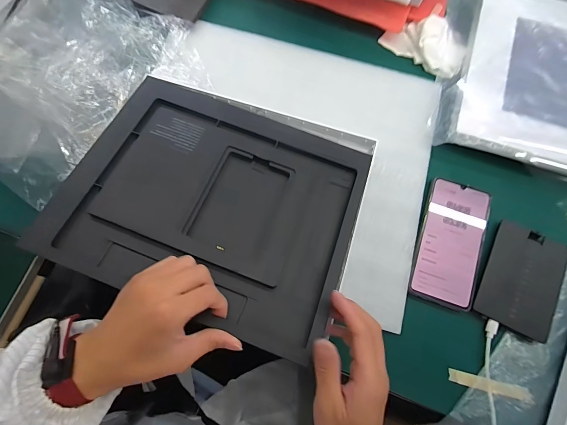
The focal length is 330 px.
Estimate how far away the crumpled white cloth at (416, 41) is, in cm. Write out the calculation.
Endpoints: (385, 31), (458, 72)
Real size: about 11.4 cm
Apparent size = sqrt((458 - 385)^2 + (72 - 31)^2) = 84 px
Depth = focal length * real size / apparent size = 330 * 11.4 / 84 = 44.8 cm
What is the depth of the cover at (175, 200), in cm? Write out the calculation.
Endpoints: (37, 215), (326, 335)
Real size: about 33.9 cm
Apparent size = sqrt((326 - 37)^2 + (335 - 215)^2) = 313 px
Depth = focal length * real size / apparent size = 330 * 33.9 / 313 = 35.7 cm
